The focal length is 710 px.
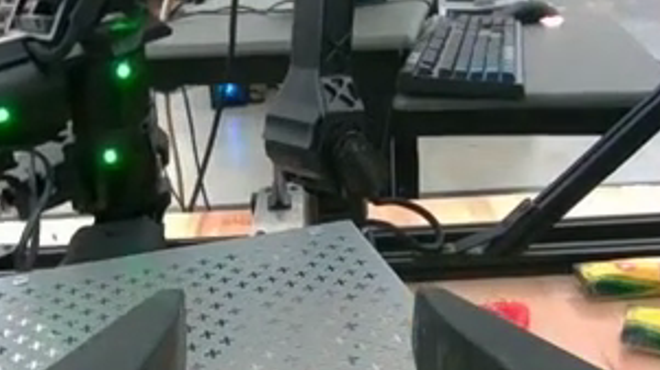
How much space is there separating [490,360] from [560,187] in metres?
0.560

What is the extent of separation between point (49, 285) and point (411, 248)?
1.187 feet

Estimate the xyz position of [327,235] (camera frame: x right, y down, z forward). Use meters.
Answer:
(-0.003, 0.029, 0.413)

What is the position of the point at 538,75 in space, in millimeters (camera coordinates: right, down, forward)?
(285, -152, 1032)

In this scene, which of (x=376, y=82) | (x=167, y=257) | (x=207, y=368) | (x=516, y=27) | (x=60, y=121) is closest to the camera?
(x=207, y=368)

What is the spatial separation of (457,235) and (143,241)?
32.1 centimetres

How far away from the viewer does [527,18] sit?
4.559ft

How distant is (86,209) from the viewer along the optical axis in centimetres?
47.0

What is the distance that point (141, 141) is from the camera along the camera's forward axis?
0.468 m

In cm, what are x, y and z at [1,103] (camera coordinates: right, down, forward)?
(-19.0, -4.7, 38.8)

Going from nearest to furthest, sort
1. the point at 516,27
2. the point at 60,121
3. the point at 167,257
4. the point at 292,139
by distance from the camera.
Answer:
the point at 167,257 → the point at 60,121 → the point at 292,139 → the point at 516,27

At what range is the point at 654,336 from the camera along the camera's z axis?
523 millimetres

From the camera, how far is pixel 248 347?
31.3cm

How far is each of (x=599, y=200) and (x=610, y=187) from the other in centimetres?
4.5

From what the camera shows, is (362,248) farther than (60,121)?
No

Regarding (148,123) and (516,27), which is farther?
(516,27)

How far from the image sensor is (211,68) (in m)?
1.005

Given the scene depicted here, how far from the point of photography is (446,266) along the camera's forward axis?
63.4 centimetres

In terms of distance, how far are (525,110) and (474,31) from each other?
329 mm

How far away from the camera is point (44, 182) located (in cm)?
45.5

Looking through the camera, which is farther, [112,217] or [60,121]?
[112,217]

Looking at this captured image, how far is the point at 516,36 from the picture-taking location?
118.7 centimetres
